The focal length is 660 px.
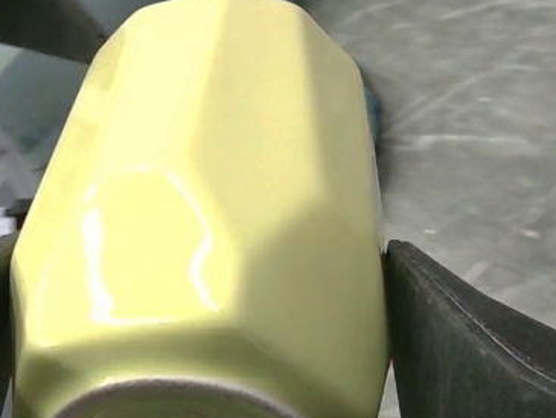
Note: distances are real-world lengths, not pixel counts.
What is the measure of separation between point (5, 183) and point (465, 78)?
56.5 cm

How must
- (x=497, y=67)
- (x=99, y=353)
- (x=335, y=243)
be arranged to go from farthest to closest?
(x=497, y=67)
(x=335, y=243)
(x=99, y=353)

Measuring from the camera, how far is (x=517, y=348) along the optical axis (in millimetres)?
88

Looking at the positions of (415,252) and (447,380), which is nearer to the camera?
(447,380)

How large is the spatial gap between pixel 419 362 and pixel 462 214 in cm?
44.7

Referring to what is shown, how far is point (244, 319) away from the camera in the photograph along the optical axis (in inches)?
3.85

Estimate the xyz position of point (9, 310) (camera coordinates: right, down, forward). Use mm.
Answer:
(-53, 20, 127)

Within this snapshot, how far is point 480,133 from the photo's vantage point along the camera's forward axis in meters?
0.57

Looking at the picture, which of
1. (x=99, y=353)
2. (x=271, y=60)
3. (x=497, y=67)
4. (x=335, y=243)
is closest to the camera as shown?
(x=99, y=353)

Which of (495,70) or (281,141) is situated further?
(495,70)

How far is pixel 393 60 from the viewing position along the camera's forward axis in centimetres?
63.5

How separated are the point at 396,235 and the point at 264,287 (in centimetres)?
47.7

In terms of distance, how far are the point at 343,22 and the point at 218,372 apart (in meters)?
0.63

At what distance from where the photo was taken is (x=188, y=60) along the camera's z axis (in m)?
0.14

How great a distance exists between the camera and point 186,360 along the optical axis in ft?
0.32

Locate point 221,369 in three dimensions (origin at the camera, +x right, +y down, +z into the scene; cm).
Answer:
(-0.8, 2.3, 9.8)

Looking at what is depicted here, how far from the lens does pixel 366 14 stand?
672 millimetres

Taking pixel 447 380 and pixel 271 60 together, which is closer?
pixel 447 380

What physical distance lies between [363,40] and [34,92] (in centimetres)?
32.4

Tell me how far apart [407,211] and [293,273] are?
476 millimetres

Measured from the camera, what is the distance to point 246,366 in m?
0.10

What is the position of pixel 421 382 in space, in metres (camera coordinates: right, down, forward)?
(0.025, 0.031, 0.122)

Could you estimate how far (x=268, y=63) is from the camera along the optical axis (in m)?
0.15
